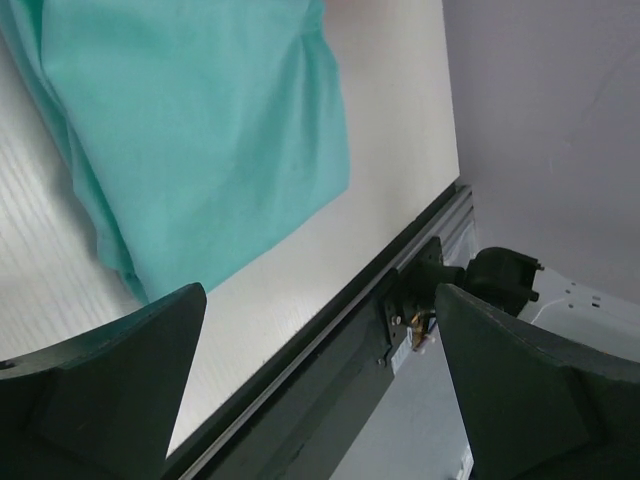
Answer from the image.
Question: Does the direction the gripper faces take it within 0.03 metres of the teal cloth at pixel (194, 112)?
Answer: No.

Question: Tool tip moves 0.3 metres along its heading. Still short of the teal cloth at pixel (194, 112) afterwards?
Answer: No.

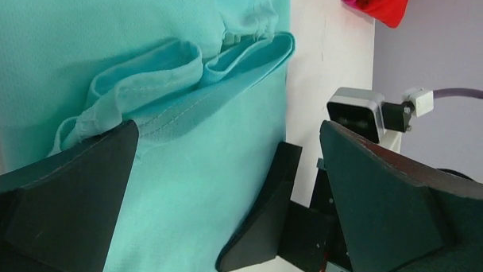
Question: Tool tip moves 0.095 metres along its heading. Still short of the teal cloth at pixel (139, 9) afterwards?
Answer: No.

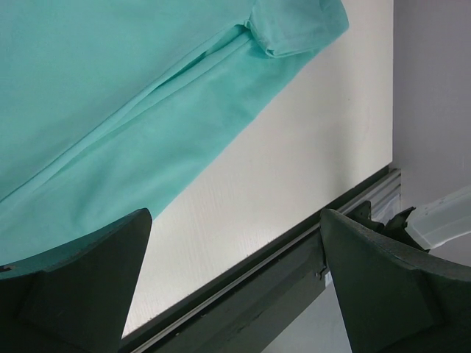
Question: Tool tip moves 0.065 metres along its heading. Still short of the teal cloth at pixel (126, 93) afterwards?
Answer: Yes.

